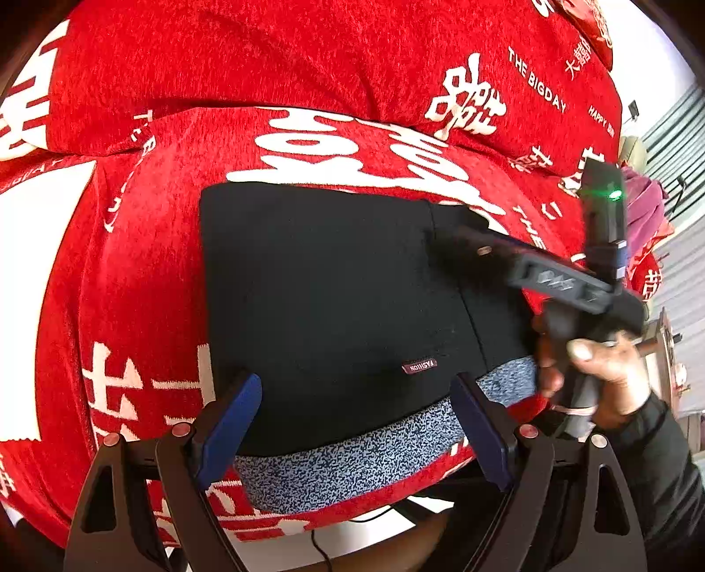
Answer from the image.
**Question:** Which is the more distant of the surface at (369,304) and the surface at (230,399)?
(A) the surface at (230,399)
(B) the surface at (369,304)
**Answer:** (B)

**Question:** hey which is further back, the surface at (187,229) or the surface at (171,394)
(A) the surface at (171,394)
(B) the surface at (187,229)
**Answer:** (B)

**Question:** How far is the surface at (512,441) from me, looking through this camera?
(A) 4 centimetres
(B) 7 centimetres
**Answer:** (B)

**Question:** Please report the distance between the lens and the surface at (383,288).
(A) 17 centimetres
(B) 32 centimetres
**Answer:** (A)

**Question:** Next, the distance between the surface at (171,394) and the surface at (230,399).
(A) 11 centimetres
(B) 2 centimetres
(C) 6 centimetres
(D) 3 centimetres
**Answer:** (A)

